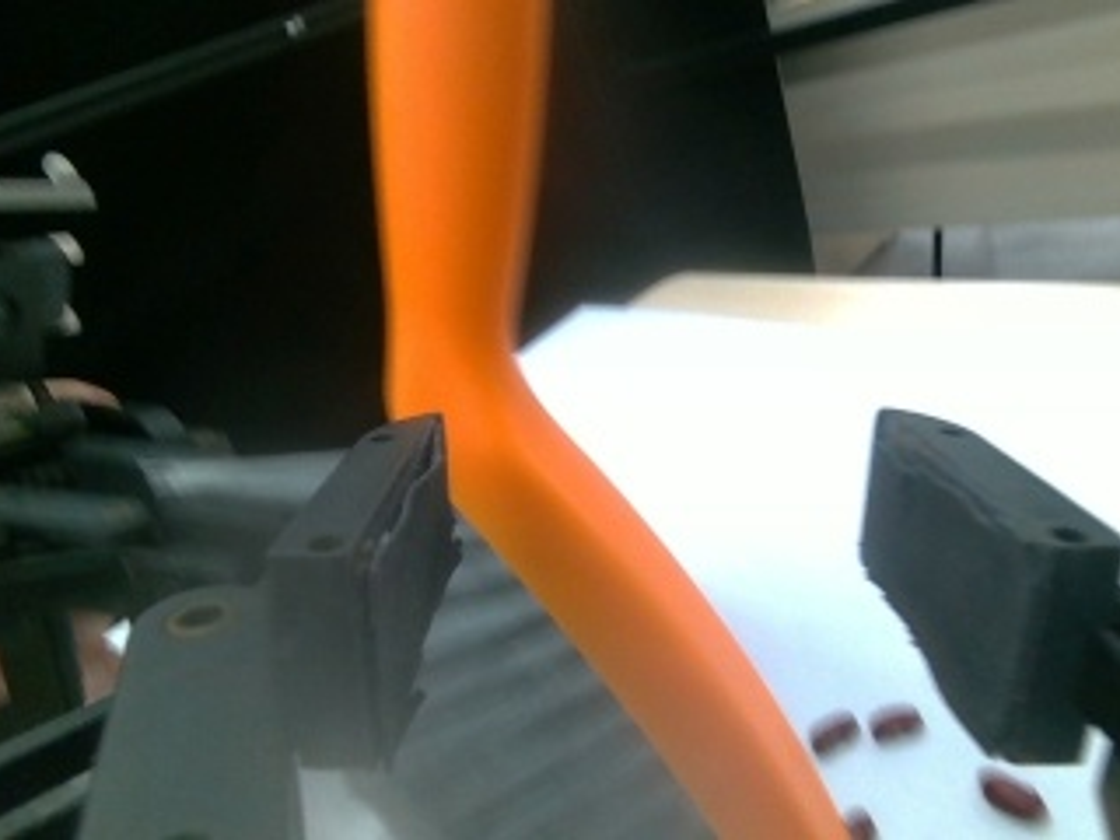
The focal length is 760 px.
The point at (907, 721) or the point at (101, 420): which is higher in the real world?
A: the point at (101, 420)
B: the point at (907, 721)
A
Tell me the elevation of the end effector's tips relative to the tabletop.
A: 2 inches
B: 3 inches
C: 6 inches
C
